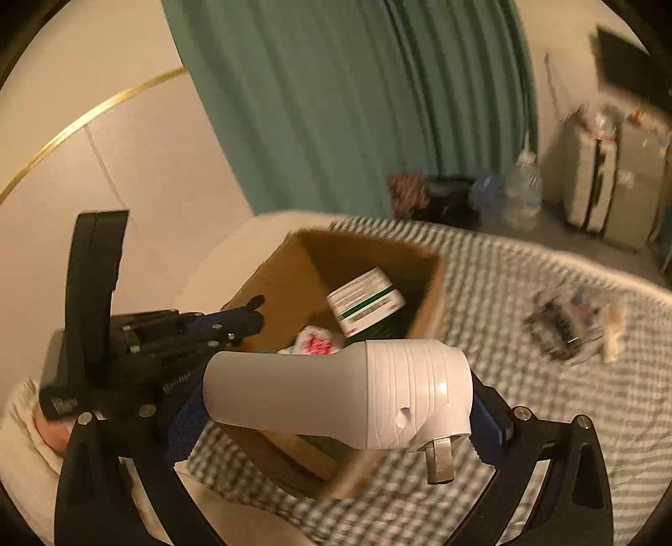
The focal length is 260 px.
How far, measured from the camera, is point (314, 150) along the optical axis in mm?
908

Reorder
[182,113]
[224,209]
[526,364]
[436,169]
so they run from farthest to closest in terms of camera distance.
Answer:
[436,169]
[224,209]
[182,113]
[526,364]

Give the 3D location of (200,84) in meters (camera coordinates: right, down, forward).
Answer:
(-0.409, -0.584, 0.517)

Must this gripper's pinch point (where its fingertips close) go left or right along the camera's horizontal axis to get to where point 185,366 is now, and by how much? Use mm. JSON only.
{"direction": "left", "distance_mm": 81}

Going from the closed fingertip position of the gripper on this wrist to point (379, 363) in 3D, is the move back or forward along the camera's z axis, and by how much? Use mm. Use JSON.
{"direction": "back", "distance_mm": 48}

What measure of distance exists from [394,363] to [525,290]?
362 millimetres

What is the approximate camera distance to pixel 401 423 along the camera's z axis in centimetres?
7.0

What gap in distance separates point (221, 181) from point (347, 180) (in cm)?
62.2

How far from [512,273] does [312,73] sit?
0.99 metres

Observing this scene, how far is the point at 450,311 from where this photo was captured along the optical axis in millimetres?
351

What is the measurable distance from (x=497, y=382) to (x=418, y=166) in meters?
1.81

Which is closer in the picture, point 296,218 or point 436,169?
point 296,218

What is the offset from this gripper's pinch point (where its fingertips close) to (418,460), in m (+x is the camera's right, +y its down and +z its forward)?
(0.090, 0.166, 0.099)

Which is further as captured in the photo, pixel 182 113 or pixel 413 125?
pixel 413 125

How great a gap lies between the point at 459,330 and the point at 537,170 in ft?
4.30

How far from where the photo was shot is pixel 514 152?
1335 millimetres

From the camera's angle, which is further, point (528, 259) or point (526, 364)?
point (528, 259)

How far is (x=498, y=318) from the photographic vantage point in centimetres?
31.5

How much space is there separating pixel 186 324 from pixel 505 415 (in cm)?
19.3

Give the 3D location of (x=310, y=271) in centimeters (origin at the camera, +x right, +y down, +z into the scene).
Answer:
(-4.4, -1.4, 40.9)

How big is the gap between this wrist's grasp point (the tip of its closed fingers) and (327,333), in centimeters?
19.9

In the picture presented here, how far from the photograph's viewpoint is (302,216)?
0.69 metres

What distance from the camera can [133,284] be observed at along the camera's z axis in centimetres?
48.7

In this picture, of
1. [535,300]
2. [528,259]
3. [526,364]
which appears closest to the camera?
[526,364]

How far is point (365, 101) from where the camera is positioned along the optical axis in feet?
3.61

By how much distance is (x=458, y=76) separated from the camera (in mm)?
1191

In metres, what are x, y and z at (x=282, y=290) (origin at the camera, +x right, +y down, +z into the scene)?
(-0.081, 0.015, 0.376)
